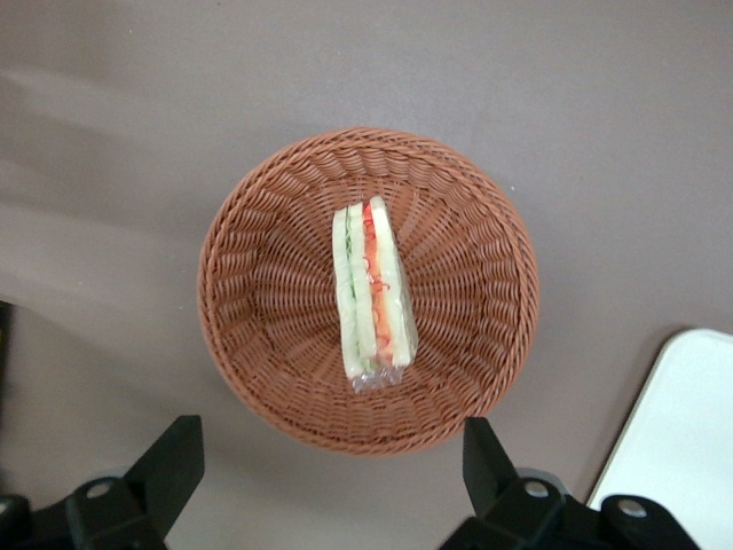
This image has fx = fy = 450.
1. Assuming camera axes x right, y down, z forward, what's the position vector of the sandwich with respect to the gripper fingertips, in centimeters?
(1.5, -4.0, 16.7)
